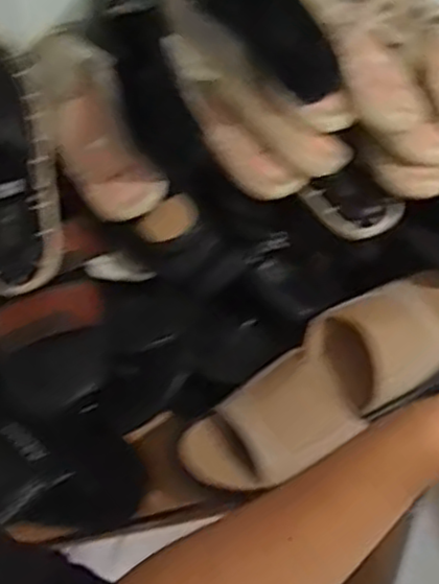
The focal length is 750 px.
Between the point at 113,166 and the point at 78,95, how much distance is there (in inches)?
2.84

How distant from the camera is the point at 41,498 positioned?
667 mm

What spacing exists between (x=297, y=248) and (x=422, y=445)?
39.0cm

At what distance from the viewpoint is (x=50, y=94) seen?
0.66 metres

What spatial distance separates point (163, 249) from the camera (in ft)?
2.19

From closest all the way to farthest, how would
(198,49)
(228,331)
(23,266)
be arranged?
(23,266) → (198,49) → (228,331)

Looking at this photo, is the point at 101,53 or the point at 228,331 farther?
the point at 228,331

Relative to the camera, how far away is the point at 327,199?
2.212ft

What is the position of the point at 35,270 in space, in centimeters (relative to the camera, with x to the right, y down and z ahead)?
(-14.8, -1.8, 60.2)

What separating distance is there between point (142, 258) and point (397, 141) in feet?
0.85

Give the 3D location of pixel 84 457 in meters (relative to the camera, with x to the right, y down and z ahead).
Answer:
(-0.124, 0.150, 0.696)

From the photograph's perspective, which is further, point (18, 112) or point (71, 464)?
point (71, 464)

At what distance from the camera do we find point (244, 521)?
392 mm

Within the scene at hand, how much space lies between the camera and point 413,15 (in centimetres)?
69.4

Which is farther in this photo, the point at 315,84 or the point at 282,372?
the point at 282,372

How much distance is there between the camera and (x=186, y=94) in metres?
0.66

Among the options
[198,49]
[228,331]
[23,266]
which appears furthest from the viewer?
[228,331]

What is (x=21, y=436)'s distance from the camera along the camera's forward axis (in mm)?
708

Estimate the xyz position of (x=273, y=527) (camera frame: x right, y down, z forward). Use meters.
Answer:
(0.026, 0.115, 0.380)

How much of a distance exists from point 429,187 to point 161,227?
23.9 centimetres

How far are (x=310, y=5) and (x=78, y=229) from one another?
28.8 cm

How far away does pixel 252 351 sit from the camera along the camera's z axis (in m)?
0.77

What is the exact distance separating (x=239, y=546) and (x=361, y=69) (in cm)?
42.3
